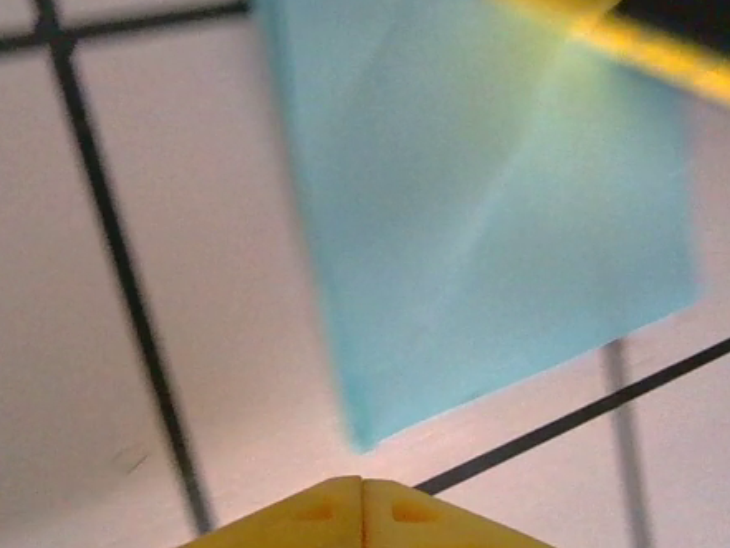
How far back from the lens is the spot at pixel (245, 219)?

116mm

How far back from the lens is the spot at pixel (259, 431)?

122mm

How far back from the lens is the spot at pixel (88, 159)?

105mm

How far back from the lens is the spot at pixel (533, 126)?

140mm

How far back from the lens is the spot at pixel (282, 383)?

123mm

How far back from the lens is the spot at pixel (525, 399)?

147mm

